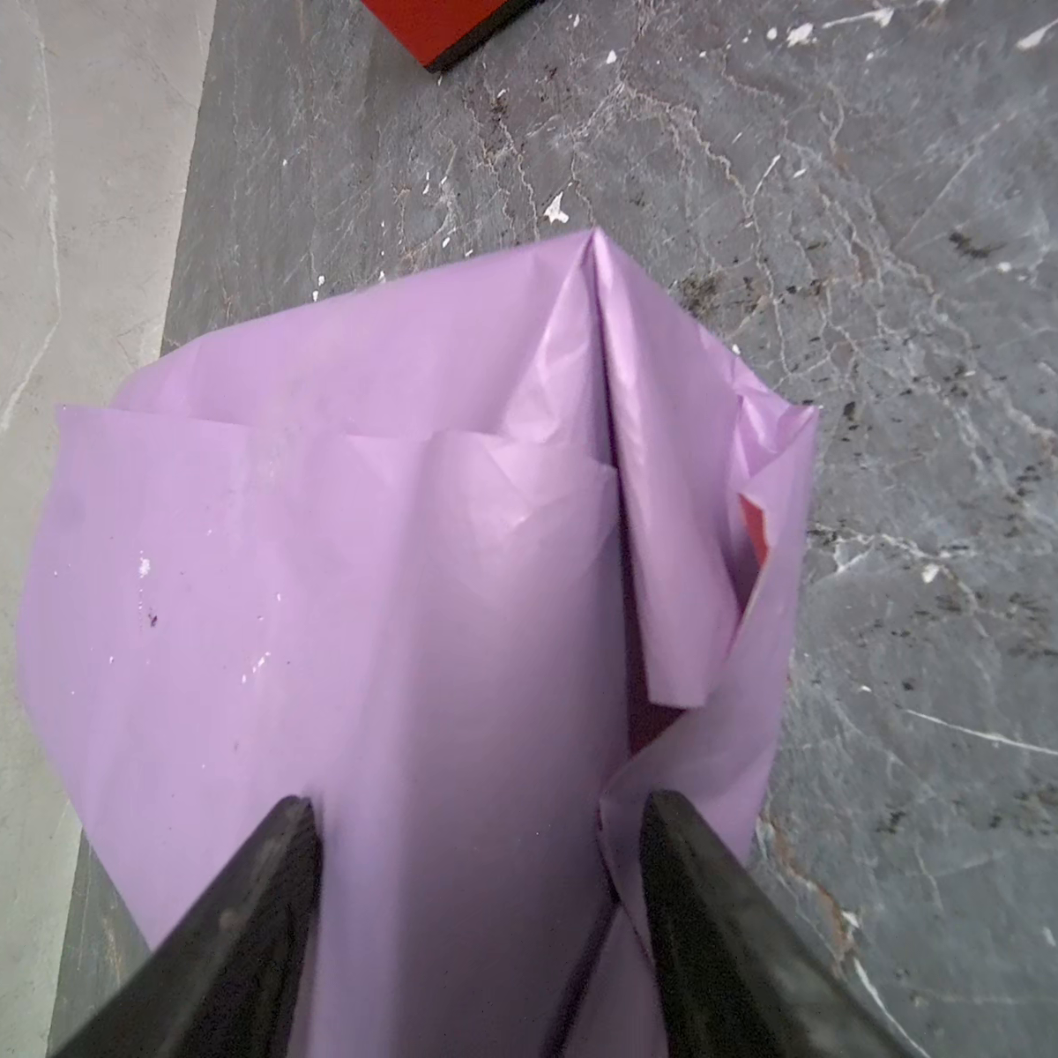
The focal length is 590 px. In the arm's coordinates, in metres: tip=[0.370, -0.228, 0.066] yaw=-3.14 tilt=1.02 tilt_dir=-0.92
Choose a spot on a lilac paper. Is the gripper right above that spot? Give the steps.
Lilac paper: at (326, 600)
Where the gripper would land: (476, 844)
Gap right in the image ≈ -0.019 m
Gap up in the image ≈ 0.036 m
Image right, in the arm's axes = (cos(yaw), sin(yaw)) = (cos(-3.14), sin(-3.14)) = (-1.000, -0.002)
Image up, in the arm's axes = (-sin(yaw), cos(yaw)) = (0.002, -1.000)
Move = gap right · image right + gap up · image up = -0.019 · (-1.000, -0.002) + 0.036 · (0.002, -1.000) = (0.019, -0.036) m
Target = tip + move = (0.370, -0.228) + (0.019, -0.036) = (0.389, -0.264) m
Length of the move = √(0.019² + (-0.036)²) = 0.041 m
Lined up (within 0.02 m)? 0.041 ≥ 0.02, so no
